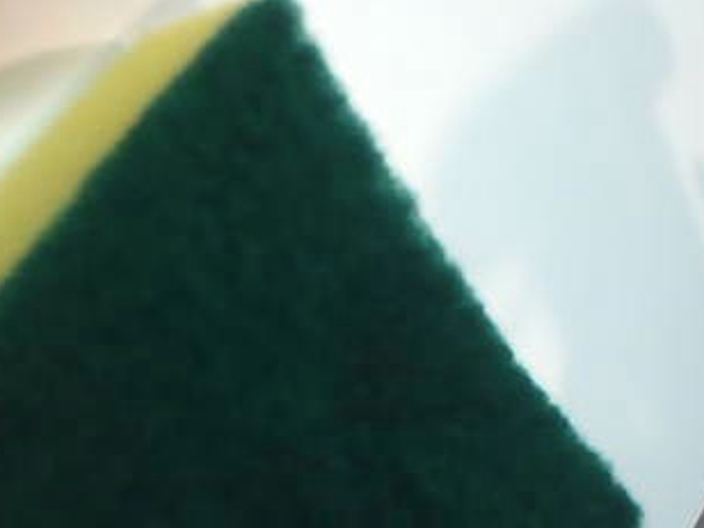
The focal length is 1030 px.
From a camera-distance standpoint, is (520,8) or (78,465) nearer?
(78,465)

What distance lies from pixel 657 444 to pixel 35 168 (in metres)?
0.158

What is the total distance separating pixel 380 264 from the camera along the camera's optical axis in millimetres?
125

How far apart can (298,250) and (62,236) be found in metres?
0.029

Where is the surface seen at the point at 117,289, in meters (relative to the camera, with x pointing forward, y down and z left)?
(0.097, 0.002, 0.022)

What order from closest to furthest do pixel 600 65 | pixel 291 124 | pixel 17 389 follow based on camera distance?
pixel 17 389
pixel 291 124
pixel 600 65

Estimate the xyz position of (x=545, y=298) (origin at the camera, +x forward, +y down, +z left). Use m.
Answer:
(0.201, 0.007, -0.038)

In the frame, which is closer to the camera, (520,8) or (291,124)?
(291,124)

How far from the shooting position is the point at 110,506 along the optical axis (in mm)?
95

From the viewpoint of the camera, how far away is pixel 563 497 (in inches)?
5.76

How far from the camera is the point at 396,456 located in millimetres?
123

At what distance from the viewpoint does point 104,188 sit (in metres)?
0.098

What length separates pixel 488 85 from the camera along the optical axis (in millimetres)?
194

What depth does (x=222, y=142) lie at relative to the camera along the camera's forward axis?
0.109 meters

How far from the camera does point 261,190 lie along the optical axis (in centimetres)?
11.3

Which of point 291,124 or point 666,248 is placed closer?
point 291,124

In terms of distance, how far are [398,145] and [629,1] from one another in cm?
9.3

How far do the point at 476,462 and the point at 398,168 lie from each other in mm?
58

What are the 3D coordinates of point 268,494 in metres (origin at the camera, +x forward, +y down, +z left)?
(0.109, 0.024, 0.009)

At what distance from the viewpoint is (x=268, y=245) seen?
0.112 m

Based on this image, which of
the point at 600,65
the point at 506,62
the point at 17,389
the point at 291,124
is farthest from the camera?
the point at 600,65

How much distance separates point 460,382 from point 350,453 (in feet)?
0.073

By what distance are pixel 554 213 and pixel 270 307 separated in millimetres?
108
